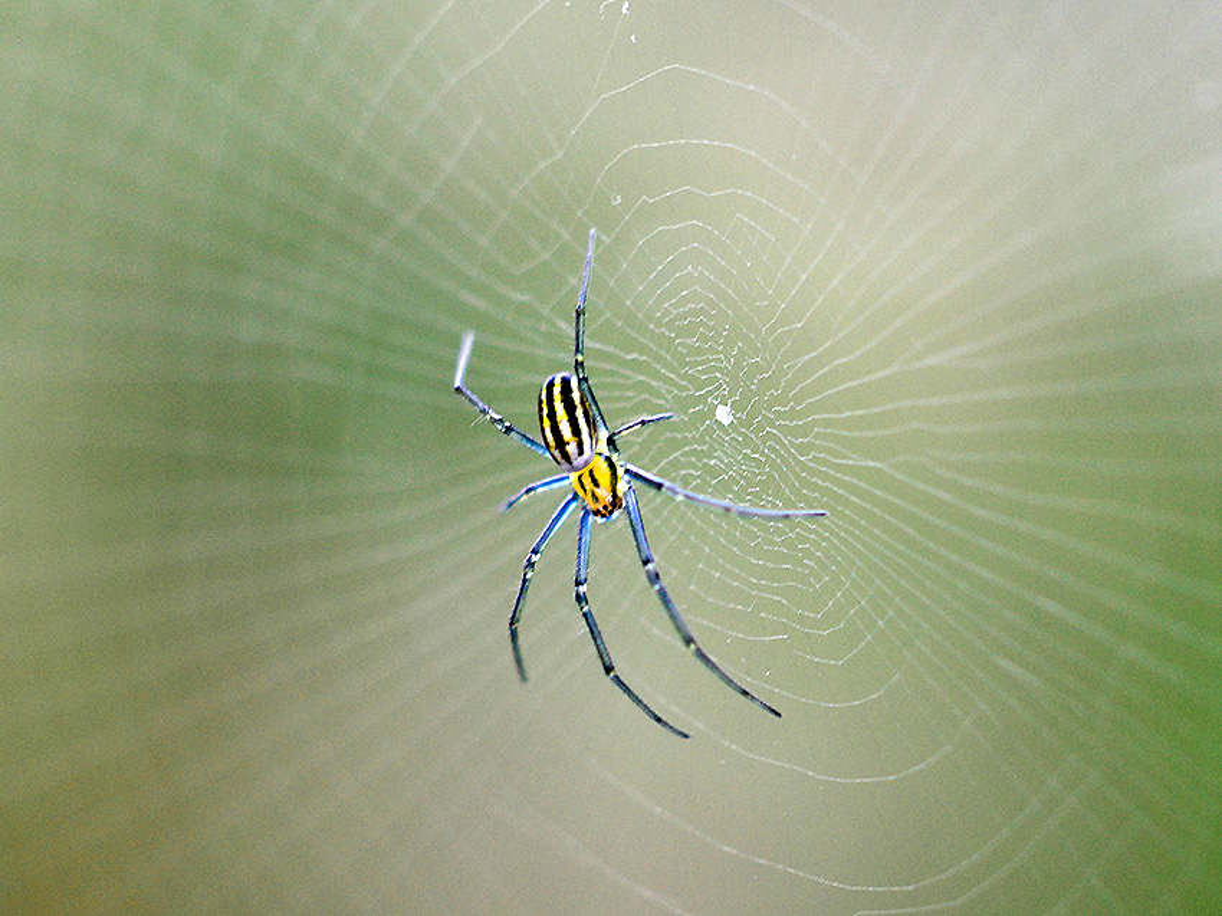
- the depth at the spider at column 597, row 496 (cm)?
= 14.6
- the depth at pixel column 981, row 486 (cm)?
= 16.4
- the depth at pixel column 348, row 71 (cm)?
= 18.1
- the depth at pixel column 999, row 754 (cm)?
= 16.5
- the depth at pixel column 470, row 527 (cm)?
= 19.8
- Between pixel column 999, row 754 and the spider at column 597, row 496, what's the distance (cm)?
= 5.8
